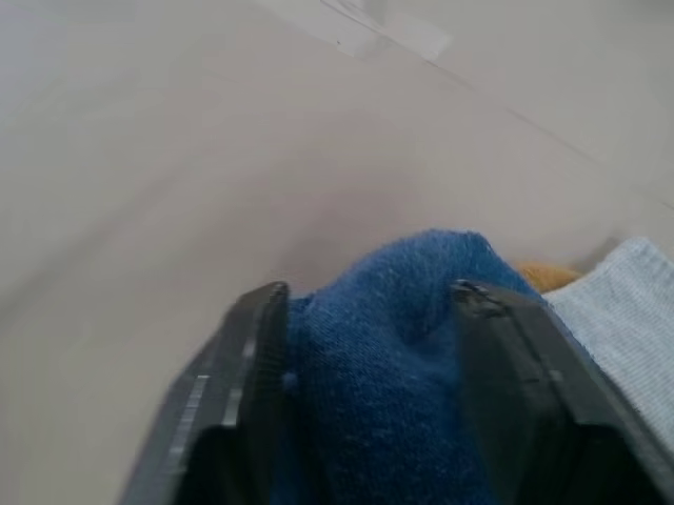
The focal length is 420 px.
**Question:** what is distance between the pale grey sock near (x=620, y=306) and the blue sock near (x=395, y=346)
Round it.
**Answer:** Approximately 10cm.

**Question:** So how far is the point at (x=566, y=487) from the point at (x=620, y=346)? Round it.
**Answer:** Approximately 10cm.

**Question:** How far off is the pale grey sock near (x=620, y=306) from whoever took this picture? Round it.
**Answer:** Approximately 15cm.

**Question:** The point at (x=566, y=487) and the blue sock near (x=395, y=346): which is further from the camera?
**Answer:** The blue sock near (x=395, y=346).

**Question:** Compared with the point at (x=620, y=346), is the point at (x=399, y=385) farther from the camera? Yes or no?
**Answer:** No.

**Question:** Guess how far the point at (x=358, y=397) is from the lens. Round it.
**Answer:** Approximately 9cm.

